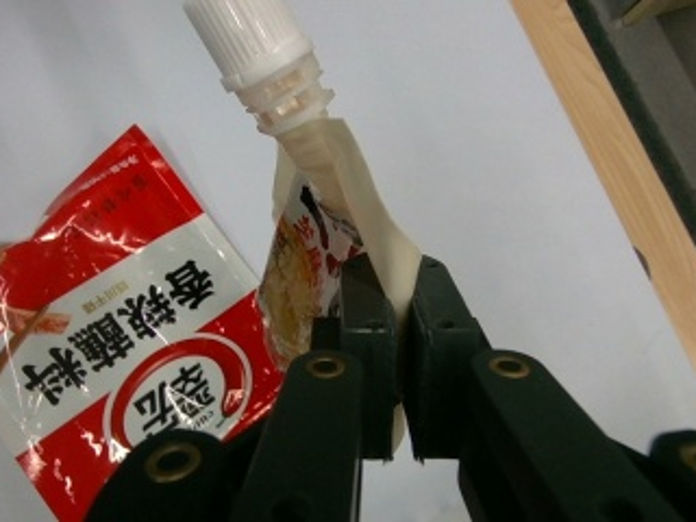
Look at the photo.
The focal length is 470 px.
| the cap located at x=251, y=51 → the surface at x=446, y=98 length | 0.319 meters |
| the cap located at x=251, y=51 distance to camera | 0.082 meters |
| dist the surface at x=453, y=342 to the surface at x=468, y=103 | 0.340 meters |
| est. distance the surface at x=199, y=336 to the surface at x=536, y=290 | 0.242 meters |
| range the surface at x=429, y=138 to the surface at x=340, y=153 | 0.290 meters |
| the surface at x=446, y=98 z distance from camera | 0.372 meters |
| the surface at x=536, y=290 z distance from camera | 0.354 meters |
